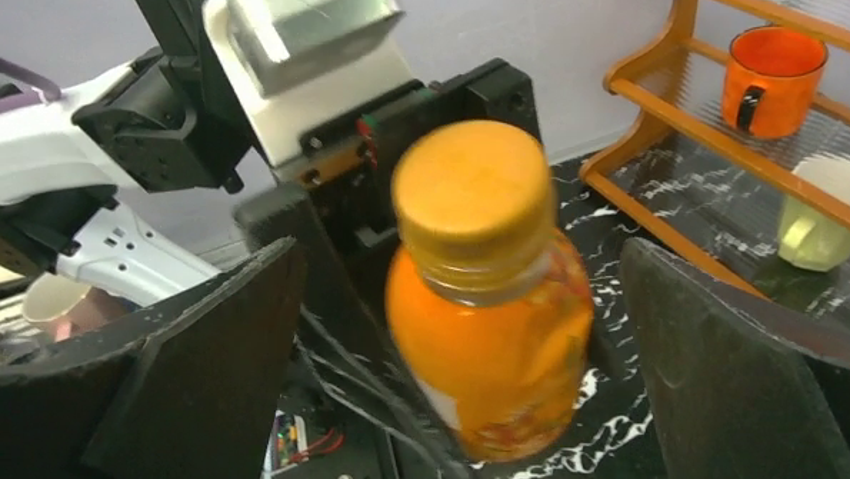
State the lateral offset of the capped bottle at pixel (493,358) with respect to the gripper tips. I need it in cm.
right by 1.0 cm
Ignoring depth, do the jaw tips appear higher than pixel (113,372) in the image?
yes
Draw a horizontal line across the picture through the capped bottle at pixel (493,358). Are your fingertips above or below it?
above
